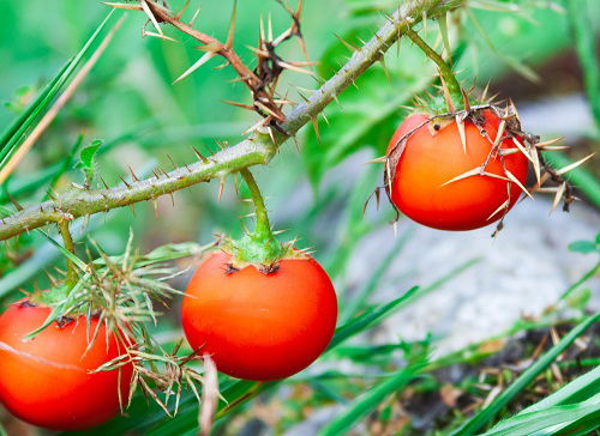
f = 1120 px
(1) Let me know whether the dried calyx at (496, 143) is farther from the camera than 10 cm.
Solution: Yes.
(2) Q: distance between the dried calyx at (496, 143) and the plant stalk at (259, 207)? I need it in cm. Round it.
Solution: It comes to 4 cm.
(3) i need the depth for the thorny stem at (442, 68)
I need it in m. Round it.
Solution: It's 0.19 m away.
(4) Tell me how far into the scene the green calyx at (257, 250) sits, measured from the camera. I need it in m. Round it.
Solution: The camera is 0.18 m from the green calyx at (257, 250).
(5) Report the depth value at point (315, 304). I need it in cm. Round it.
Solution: Roughly 18 cm.
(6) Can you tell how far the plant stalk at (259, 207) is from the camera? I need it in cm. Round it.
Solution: 19 cm from the camera.
